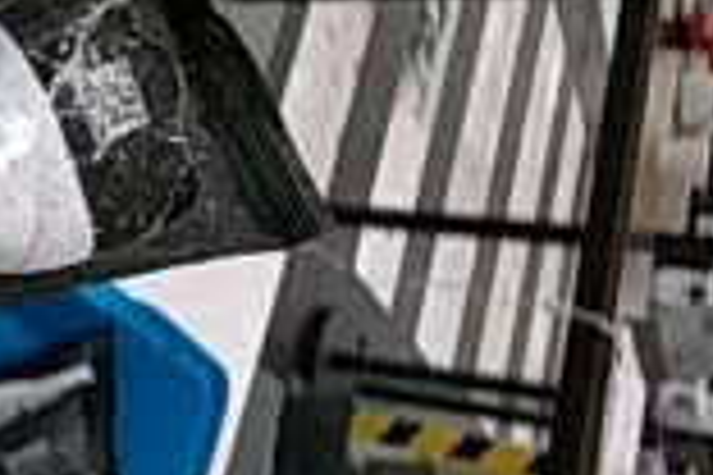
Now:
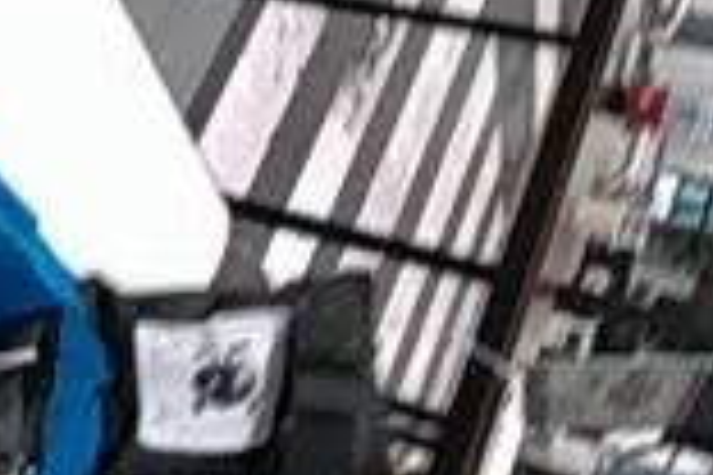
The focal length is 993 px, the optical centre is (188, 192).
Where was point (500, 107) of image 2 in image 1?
[573, 66]
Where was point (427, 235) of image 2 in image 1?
[521, 209]
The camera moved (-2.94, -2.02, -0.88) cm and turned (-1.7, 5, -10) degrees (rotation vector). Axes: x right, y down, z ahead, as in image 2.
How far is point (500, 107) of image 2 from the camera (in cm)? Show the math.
Same point in image 1: (573, 66)
Lens distortion: small
Without the rotation = (573, 66) rotated by (1.7, -5, 10) degrees = (496, 100)
Disparity in y = 100 − 107 = -7 px, too small to triangulate
Depth by eye ≈ 590.4 cm
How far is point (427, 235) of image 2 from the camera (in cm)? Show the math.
Same point in image 1: (521, 209)
Lens distortion: small
Without the rotation = (521, 209) rotated by (1.7, -5, 10) degrees = (422, 228)
Disparity in y = 228 − 235 = -7 px, too small to triangulate
Depth by eye ≈ 507.0 cm
